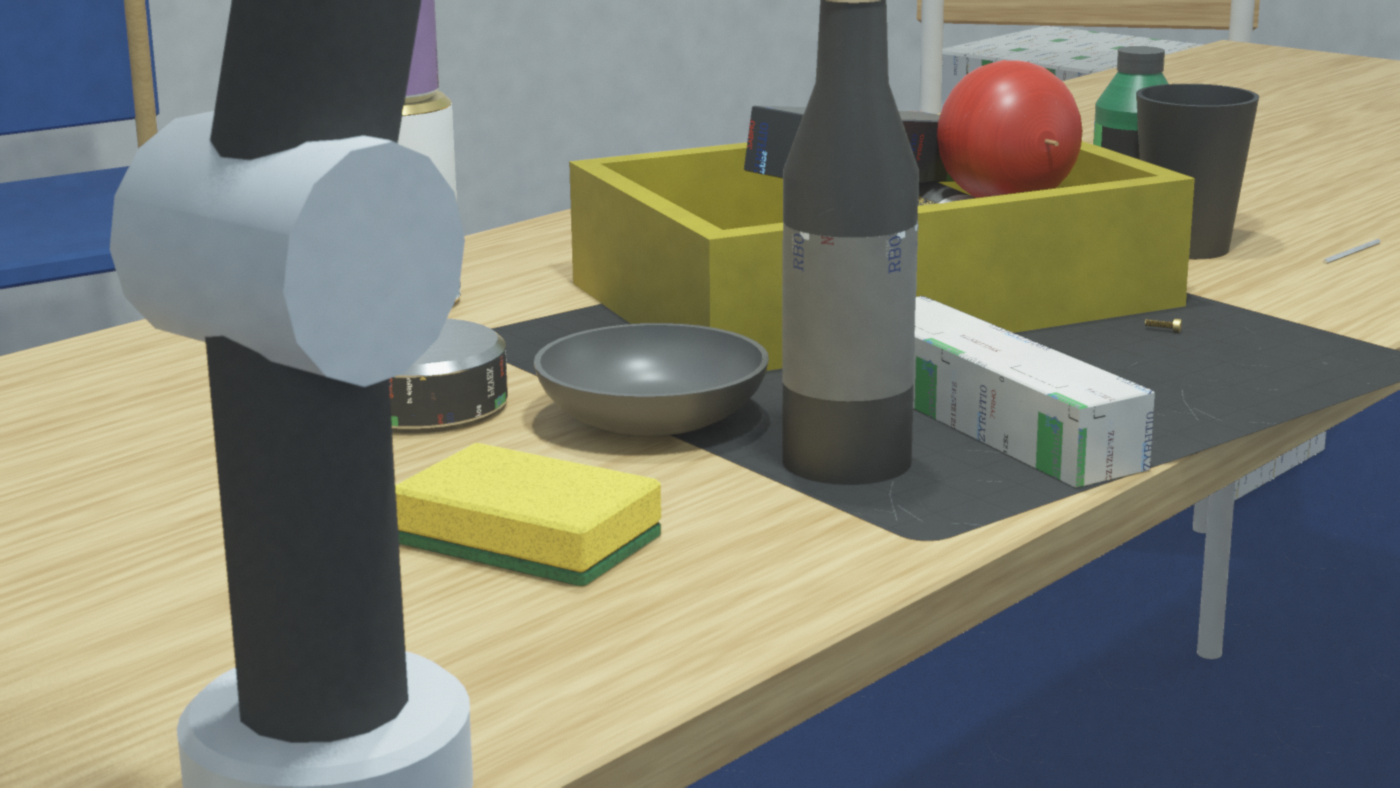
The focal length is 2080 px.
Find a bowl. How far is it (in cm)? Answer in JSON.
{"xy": [651, 371], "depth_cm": 106.1}
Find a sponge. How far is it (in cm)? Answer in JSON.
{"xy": [529, 513], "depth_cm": 84.4}
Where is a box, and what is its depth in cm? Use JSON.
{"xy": [1029, 399], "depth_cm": 94.9}
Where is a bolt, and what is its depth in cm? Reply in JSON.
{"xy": [1164, 324], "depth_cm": 114.8}
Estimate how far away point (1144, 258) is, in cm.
117.4
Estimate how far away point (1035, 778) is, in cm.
216.3
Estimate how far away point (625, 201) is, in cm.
115.5
